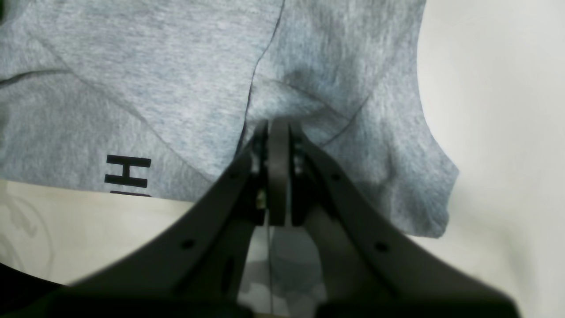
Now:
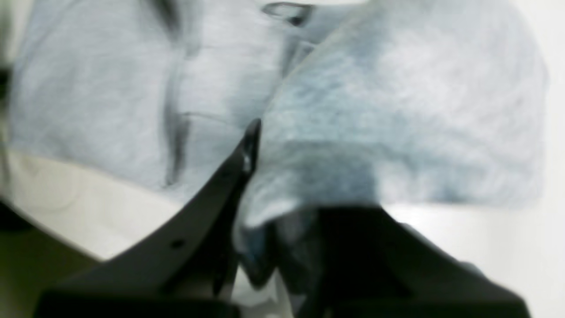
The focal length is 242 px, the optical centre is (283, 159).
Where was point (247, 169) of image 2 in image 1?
on the gripper
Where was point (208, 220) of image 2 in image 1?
on the gripper
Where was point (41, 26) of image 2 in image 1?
out of view
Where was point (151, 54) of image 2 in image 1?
out of view
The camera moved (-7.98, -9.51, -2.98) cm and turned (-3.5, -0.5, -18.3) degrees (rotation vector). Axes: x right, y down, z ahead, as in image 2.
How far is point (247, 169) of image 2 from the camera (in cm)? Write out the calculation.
Same point in image 1: it moves with the camera, so can't triangulate
Estimated depth ≈ 8.9 cm
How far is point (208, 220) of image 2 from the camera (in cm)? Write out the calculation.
Same point in image 1: it moves with the camera, so can't triangulate
Estimated depth ≈ 6.4 cm
